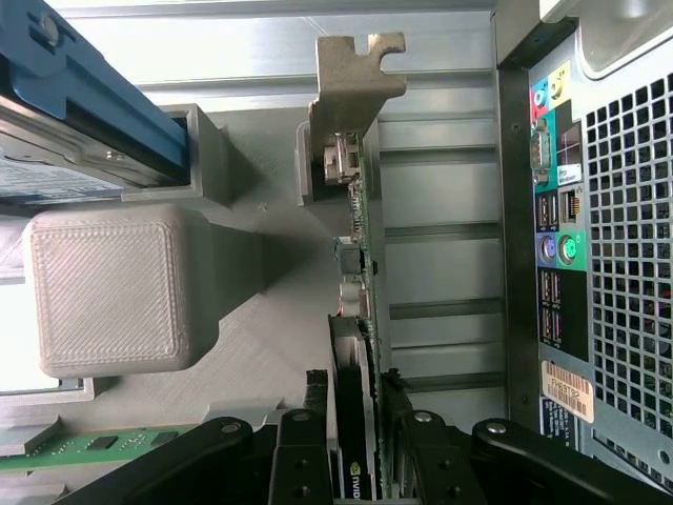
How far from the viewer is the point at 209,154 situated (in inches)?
6.99

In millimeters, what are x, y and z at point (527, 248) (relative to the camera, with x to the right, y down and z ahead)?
(93, -4, 199)

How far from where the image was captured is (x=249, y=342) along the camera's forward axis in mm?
209

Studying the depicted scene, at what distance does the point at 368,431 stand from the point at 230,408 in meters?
0.10

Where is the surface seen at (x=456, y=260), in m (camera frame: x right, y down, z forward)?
(0.063, 0.002, 0.216)

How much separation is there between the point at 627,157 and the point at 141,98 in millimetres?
159

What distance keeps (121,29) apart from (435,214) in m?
0.19

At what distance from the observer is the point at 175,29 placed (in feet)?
0.69

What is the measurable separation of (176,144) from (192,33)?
9.0 cm

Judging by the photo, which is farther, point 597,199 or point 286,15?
point 286,15

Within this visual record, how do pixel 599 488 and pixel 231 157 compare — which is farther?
pixel 231 157

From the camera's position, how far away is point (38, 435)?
0.19 meters

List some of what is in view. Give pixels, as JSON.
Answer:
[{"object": "gpu", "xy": [355, 304]}]

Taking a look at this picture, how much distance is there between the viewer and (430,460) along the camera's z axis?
83 mm

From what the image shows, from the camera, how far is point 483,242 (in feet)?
0.71

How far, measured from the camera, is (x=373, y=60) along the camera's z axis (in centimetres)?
8.7

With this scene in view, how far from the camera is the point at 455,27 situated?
0.21 meters

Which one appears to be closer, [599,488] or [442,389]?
[599,488]
